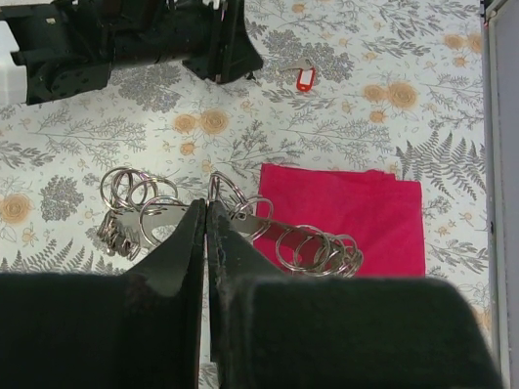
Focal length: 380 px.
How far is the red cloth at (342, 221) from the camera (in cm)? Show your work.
Physical span ≈ 18.3 cm
Endpoints: (273, 217), (422, 227)
Span in the image = √((422 − 273)² + (227 − 217)²) = 149 px
Distance = focal length × physical span / span in the image = 380 × 18.3 / 149 = 46.7 cm
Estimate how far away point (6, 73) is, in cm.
30.3
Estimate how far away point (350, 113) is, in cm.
54.9
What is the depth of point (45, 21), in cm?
33.1
